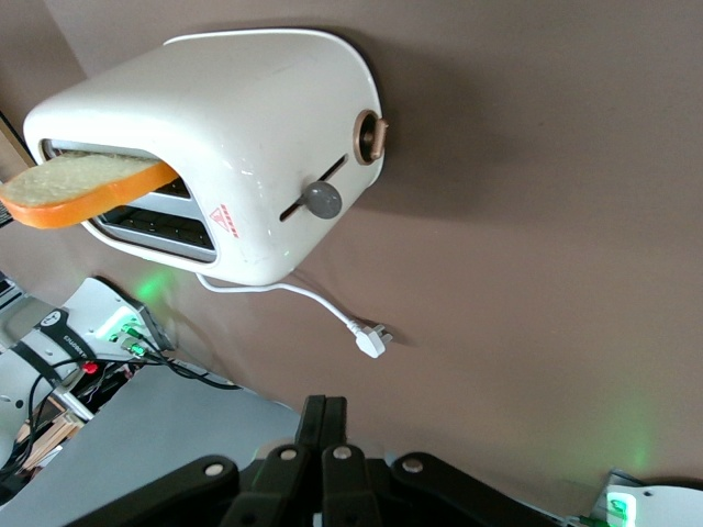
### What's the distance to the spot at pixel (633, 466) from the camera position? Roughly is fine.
48 centimetres

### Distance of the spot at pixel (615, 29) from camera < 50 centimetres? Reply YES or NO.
YES

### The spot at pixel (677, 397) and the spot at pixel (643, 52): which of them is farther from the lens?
the spot at pixel (677, 397)

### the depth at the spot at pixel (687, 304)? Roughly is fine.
32 centimetres

